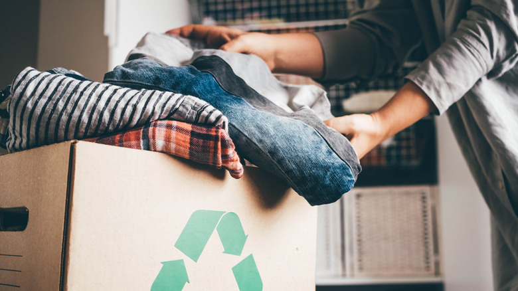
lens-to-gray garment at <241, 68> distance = 937 mm
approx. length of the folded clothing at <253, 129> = 367 mm
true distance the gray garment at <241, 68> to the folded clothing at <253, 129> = 168 mm
